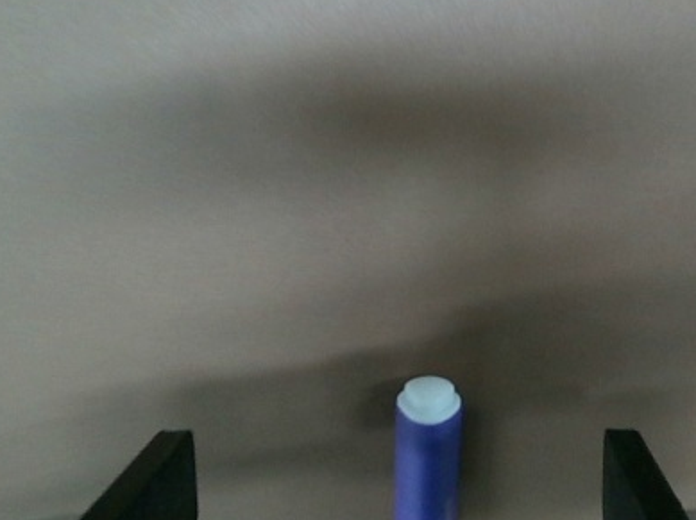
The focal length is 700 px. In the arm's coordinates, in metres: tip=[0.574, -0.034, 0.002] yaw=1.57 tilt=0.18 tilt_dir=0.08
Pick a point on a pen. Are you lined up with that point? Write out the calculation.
Pen: at (426, 497)
Going straight down, the gripper lands at: (400, 446)
Offset right in the image ≈ 0.006 m
Offset up in the image ≈ -0.013 m
Image right, in the arm's axes = (cos(yaw), sin(yaw)) = (cos(1.57), sin(1.57)) = (0.001, 1.000)
Image up, in the arm's axes = (-sin(yaw), cos(yaw)) = (-1.000, 0.001)
Move = offset right × image right + offset up × image up = 0.006 × (0.001, 1.000) + (-0.013) × (-1.000, 0.001) = (0.013, 0.006) m
New position = tip + move = (0.574, -0.034) + (0.013, 0.006) = (0.587, -0.028) m
Distance to move = √(0.013² + 0.006²) = 0.014 m
Lined up (within 0.02 m)? 0.014 < 0.02, so yes
